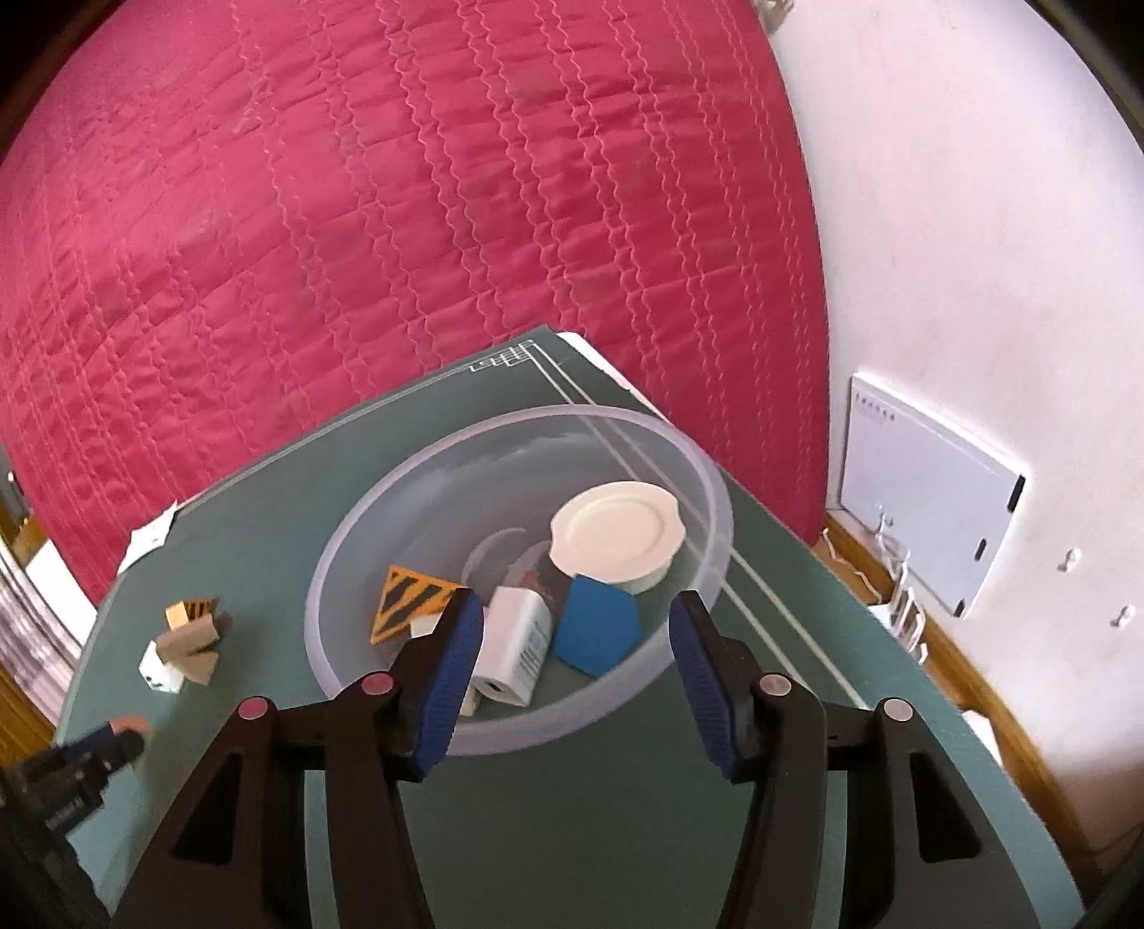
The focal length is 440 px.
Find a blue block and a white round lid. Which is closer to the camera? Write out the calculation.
Blue block: pixel (598, 633), depth: about 17.0 cm
White round lid: pixel (617, 534), depth: about 20.7 cm
Compare the depths: 17.0 < 20.7
Closer: blue block
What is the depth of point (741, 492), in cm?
23.8
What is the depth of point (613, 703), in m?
0.130
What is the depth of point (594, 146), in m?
0.463
